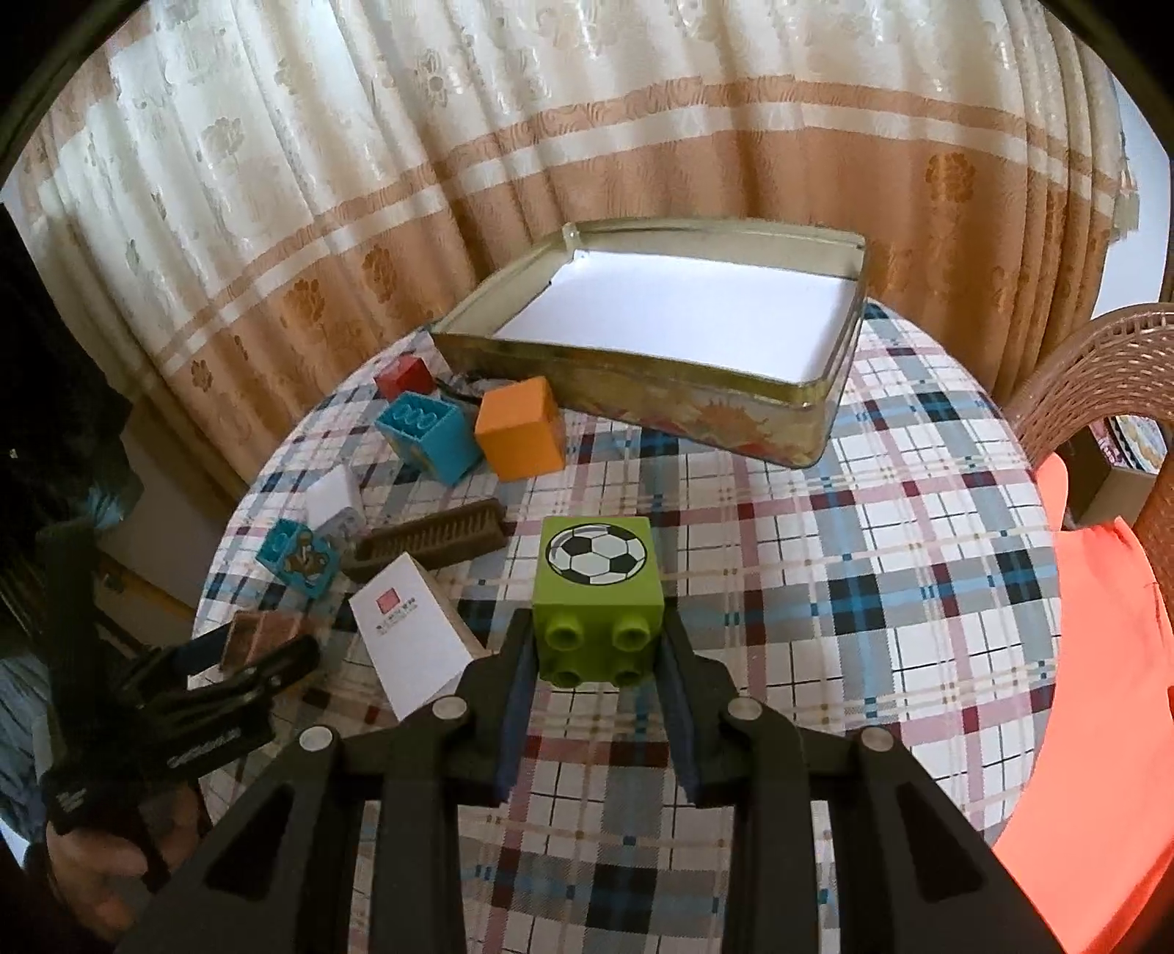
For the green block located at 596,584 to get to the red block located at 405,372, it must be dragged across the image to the left.
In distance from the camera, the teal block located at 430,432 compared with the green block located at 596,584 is farther.
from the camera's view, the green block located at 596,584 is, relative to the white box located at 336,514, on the right.
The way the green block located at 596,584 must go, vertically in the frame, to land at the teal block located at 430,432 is up.
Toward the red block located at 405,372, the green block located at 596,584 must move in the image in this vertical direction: up.
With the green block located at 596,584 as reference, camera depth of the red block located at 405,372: farther.
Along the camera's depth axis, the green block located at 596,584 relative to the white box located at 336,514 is closer.
